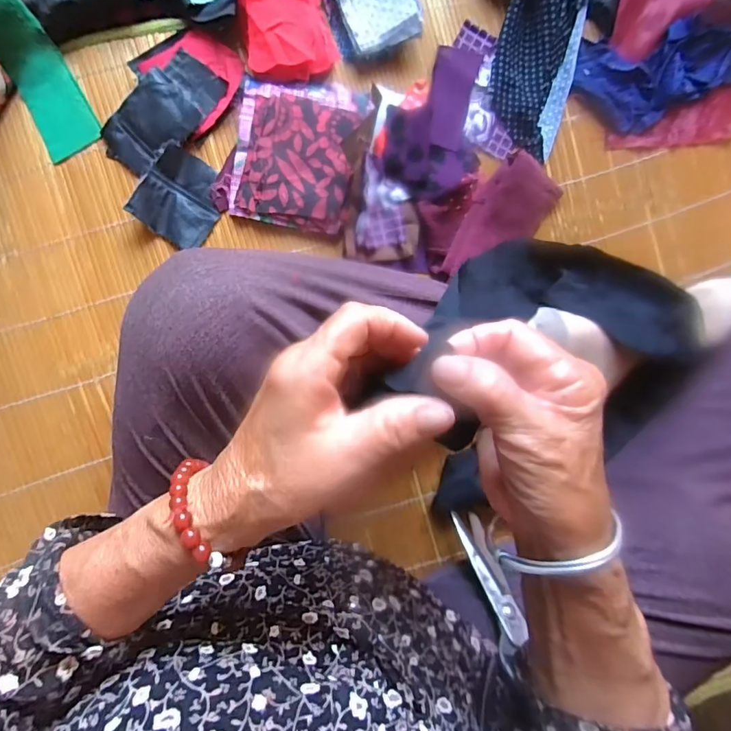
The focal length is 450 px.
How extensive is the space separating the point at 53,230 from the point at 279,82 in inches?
9.44

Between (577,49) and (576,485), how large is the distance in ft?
1.447

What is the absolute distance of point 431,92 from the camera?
0.409 meters

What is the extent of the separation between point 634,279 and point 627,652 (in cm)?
32.5

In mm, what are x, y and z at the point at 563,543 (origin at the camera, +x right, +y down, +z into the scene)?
(85, 76, 212)

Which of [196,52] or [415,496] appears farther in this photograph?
[415,496]

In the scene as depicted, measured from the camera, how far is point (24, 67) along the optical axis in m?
0.338

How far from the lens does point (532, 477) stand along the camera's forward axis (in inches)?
8.09

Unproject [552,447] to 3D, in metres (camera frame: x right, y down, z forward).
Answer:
(0.079, 0.034, 0.204)

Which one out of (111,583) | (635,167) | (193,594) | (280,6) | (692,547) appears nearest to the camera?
(111,583)

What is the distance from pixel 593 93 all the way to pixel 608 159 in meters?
0.068

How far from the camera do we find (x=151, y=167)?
363 millimetres

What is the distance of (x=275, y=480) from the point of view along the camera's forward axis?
0.190 meters

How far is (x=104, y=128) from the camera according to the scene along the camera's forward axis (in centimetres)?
35.8

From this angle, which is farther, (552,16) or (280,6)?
(552,16)

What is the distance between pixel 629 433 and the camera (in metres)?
0.438

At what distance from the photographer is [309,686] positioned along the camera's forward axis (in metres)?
0.235

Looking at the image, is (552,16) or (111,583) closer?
(111,583)

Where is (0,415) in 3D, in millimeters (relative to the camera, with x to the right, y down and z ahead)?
(-322, 42, 380)

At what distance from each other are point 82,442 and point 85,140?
0.269 meters

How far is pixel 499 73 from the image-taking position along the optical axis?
1.379 ft

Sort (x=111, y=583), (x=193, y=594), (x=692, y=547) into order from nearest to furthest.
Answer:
(x=111, y=583), (x=193, y=594), (x=692, y=547)

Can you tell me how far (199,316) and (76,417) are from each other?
0.236 m
